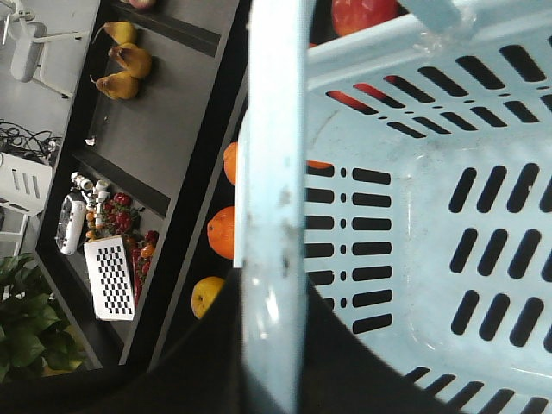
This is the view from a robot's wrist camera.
**What distance is the spot at (316,272) from the camera at (m)? A rough figure will do.**
0.28 m

**Find how much deeper the spot at (80,119) is than the spot at (395,203) in this image. Answer in m. A rough figure will do.**
1.02 m

**What distance separates the spot at (178,100) from the camera (m)? A rough figure will do.**
1.02 m

**Which is further into the scene, the spot at (484,24) or the spot at (202,189)?**
The spot at (202,189)

**From this vantage point, how far off is the spot at (376,273) (m)? A rough figure will do.**
0.31 m

**How far do you reckon the spot at (376,273) is from the spot at (80,119) (m)? A rough figure will do.**
1.25 m

